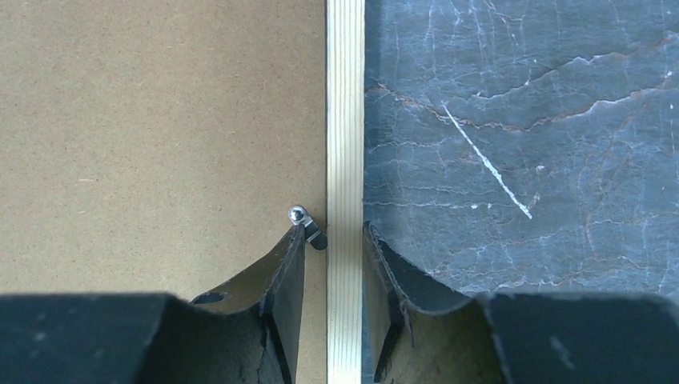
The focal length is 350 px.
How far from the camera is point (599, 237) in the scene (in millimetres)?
164

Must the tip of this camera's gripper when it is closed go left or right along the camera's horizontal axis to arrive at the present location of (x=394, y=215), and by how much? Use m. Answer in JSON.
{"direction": "right", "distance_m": 0.028}

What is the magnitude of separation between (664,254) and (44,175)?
0.296m

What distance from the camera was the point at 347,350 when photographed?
0.161 metres

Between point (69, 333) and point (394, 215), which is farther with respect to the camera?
point (394, 215)

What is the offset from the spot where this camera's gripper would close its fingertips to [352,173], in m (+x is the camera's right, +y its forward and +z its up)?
(0.008, 0.003, 0.026)

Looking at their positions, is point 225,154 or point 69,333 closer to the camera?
point 69,333

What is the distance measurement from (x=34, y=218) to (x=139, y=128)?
68mm

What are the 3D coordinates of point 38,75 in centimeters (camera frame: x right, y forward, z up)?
(-13.4, 15.4, 5.3)

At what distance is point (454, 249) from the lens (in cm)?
16.4

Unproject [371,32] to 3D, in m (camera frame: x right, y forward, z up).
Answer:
(0.015, 0.152, 0.071)

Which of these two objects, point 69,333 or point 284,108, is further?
point 284,108

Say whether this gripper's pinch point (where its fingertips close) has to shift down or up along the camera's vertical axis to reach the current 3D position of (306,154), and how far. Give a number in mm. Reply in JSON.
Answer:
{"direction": "up", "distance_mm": 34}

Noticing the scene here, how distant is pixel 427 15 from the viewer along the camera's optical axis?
0.494ft

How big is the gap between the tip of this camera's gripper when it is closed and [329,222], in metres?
0.007

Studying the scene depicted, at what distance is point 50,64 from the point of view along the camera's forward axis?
0.503 feet

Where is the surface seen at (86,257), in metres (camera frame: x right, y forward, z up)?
(-0.120, 0.165, -0.031)

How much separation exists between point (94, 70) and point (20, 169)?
0.192ft

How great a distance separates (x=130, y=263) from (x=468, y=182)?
0.165 m

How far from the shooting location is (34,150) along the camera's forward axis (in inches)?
6.23

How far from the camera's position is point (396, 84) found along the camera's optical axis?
0.507ft

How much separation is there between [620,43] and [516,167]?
0.228ft

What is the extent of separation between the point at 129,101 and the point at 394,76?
12.0 centimetres

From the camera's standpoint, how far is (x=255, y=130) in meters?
0.156

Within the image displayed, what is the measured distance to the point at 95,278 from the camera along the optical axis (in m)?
0.166
